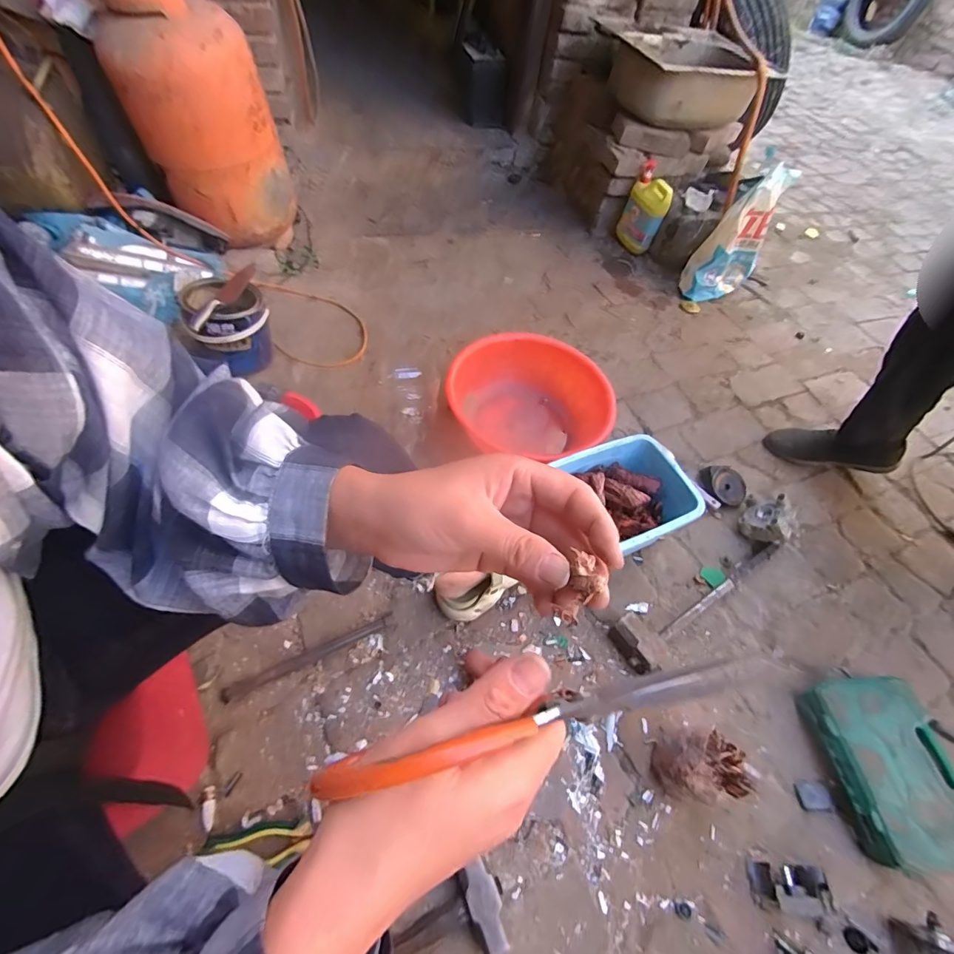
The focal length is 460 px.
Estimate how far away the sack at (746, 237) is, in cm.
133.4
